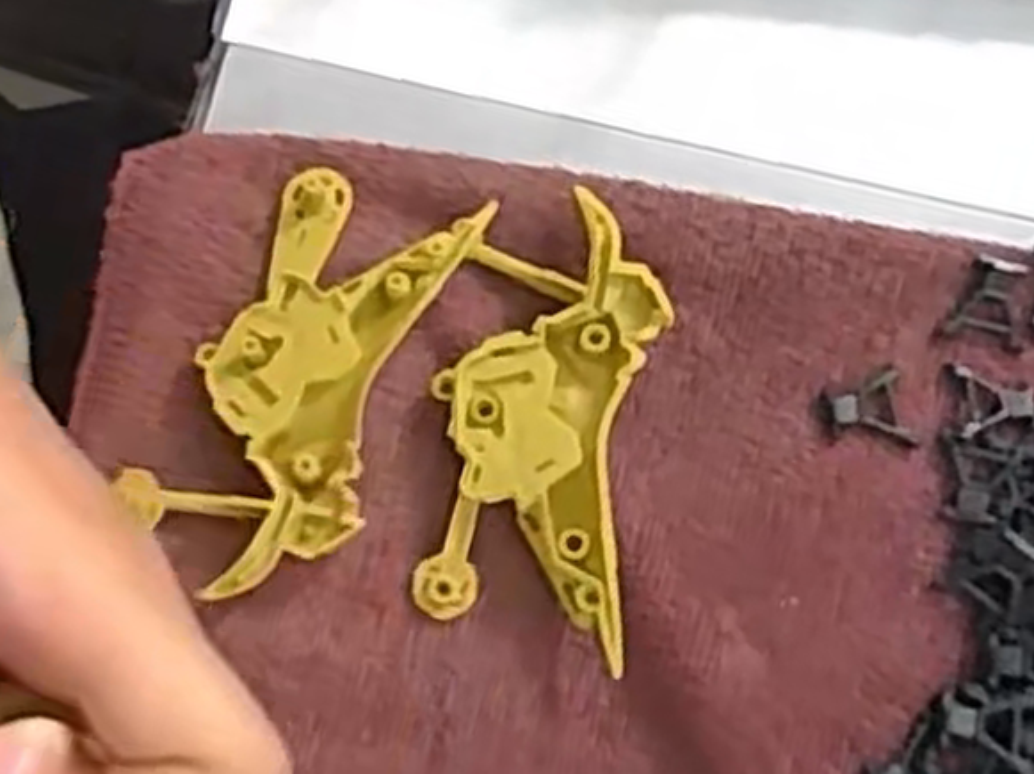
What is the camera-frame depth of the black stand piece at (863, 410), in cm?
32.5
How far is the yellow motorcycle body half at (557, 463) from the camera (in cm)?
31.9
